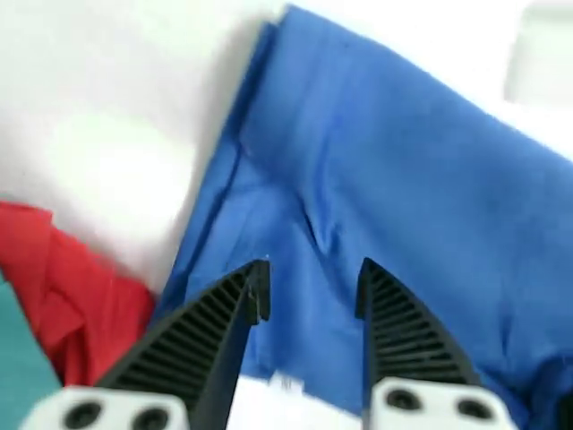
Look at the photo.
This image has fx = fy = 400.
- depth reading for the point at 330,316: 0.19 m.
- Distance (the point at 456,123, the point at 179,175): 0.11 m.
- depth reading for the point at 456,123: 0.16 m.
- straight-line distance the point at 562,349 to the point at 330,316: 0.11 m.
- depth at the point at 91,108: 0.15 m.
- the point at 562,349 vs the point at 179,175 nearer: The point at 179,175.
- the point at 429,146 camera depth: 0.16 m.
- estimated 3D distance, the point at 91,108 to the point at 429,146: 0.13 m.
